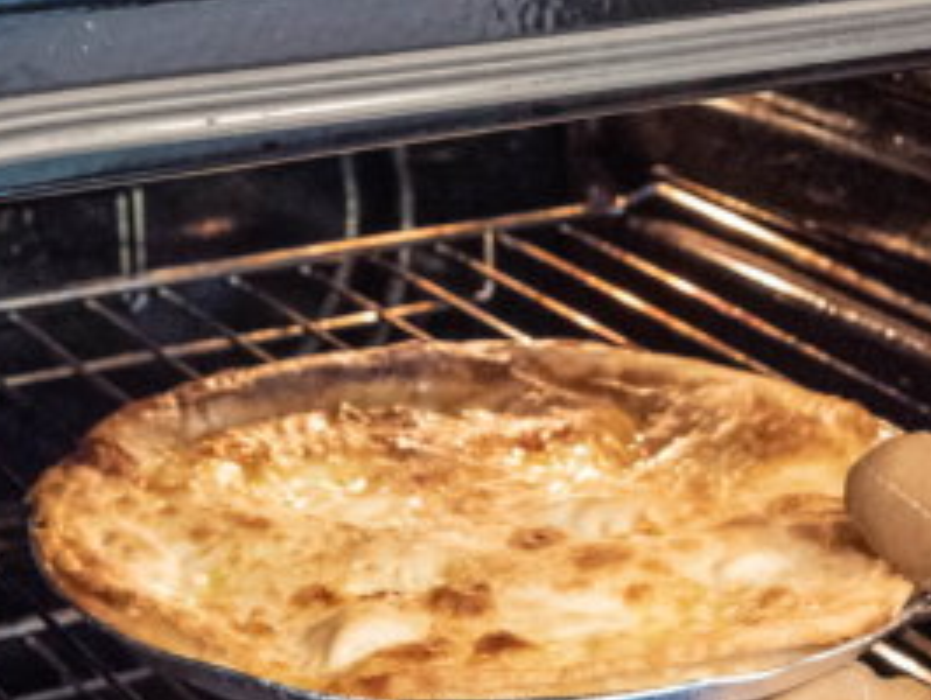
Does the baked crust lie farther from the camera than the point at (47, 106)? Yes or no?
yes

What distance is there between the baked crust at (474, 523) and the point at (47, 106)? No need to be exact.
0.28 meters

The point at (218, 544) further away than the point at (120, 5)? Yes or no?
yes

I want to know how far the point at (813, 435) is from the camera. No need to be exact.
1.05 meters

